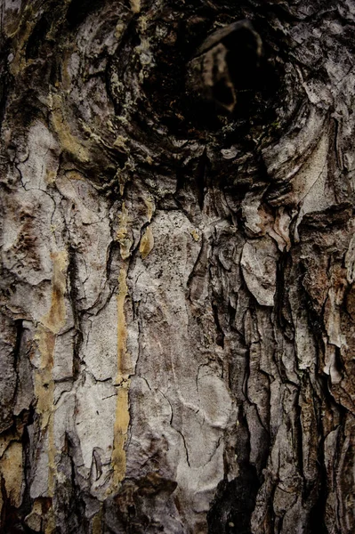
The longest visible dimension of the yellow resin streak at pixel (122, 387) is 14cm.
In the real scene, the knot in wood at pixel (226, 65) and the yellow resin streak at pixel (122, 387) are separated by 20cm, point to point.
The real width of the knot in wood is roughly 4cm.
The yellow resin streak at pixel (122, 387) and the knot in wood differ in depth, and the closer of them is the knot in wood.
